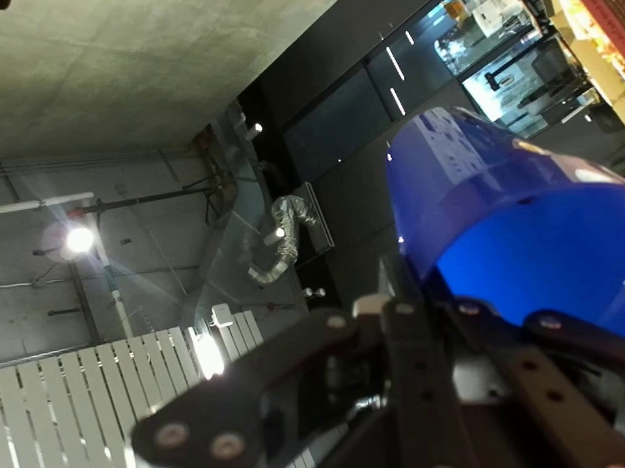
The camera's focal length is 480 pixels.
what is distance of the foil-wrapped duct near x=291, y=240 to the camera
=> roughly 5.4 meters
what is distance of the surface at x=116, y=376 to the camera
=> roughly 3.4 meters
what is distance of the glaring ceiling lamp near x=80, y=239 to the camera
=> roughly 3.9 meters
